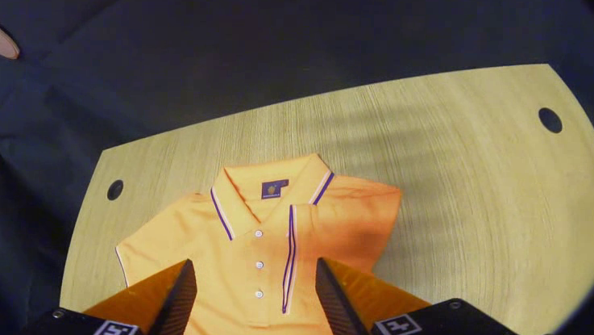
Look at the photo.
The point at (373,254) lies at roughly 26 cm from the camera.
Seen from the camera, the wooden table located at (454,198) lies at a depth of 27 cm.
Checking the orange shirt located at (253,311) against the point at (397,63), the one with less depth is the orange shirt located at (253,311).
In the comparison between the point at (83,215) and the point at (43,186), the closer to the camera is the point at (83,215).
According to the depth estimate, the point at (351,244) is 28 cm from the camera.
